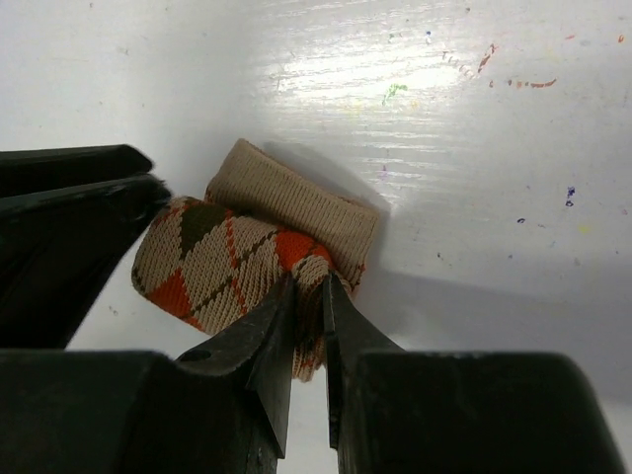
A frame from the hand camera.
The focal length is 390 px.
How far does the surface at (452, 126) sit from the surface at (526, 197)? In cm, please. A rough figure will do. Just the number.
3

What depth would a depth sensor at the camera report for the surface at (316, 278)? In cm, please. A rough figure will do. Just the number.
14

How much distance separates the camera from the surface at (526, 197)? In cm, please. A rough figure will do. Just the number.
13

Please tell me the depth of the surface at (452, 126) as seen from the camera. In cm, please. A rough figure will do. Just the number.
13

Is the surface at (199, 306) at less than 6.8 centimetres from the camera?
no

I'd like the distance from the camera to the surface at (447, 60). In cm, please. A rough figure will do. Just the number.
13

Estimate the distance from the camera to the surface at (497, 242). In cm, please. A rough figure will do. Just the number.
14

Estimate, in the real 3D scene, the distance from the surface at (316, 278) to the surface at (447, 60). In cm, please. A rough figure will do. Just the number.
9

